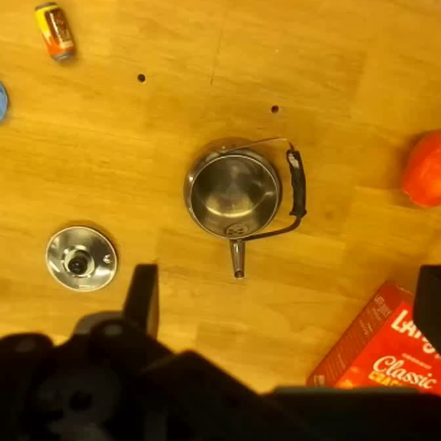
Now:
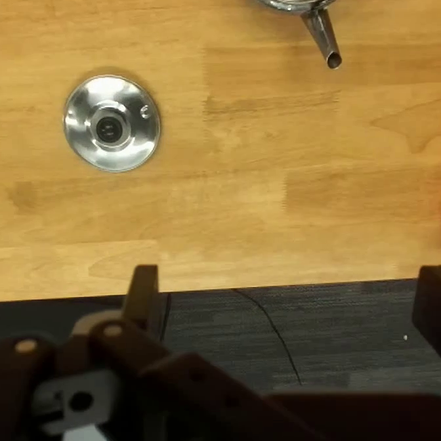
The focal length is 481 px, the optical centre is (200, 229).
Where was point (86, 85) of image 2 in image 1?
[70, 230]
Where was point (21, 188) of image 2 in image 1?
[1, 281]
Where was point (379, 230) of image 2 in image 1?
[259, 377]
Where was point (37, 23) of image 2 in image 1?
[46, 181]
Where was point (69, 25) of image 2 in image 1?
[69, 188]
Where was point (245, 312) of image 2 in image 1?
hidden
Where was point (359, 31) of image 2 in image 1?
[271, 246]
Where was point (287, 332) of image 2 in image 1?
hidden
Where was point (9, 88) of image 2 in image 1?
[13, 216]
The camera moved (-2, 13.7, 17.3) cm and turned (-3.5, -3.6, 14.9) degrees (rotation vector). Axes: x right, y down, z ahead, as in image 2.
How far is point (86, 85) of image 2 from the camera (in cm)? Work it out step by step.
Match in image 1: (70, 230)
Lens distortion: small
Corrected for the turn = (70, 230) rotated by (3.5, 3.6, -14.9) degrees = (102, 230)
Parallax in y = 230 - 85 = 145 px
Pixels from centre = 230 - 229 = 1 px
Depth = (focal length · move down - pixels from centre · move ahead) / parallax = (481 · 13.7 - 1 · 17.3) / 145 = (6589.7 - 17.3) / 145 = 6572.4 / 145 = 45.3 cm
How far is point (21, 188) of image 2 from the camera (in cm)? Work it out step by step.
Match in image 1: (1, 281)
Lens distortion: small
Corrected for the turn = (1, 281) rotated by (3.5, 3.6, -14.9) degrees = (52, 295)
Parallax in y = 295 - 188 = 107 px
Pixels from centre = 295 - 229 = 66 px
Depth = (focal length · move down - pixels from centre · move ahead) / parallax = (481 · 13.7 - 66 · 17.3) / 107 = (6589.7 - 1141.8) / 107 = 5447.9 / 107 = 50.9 cm
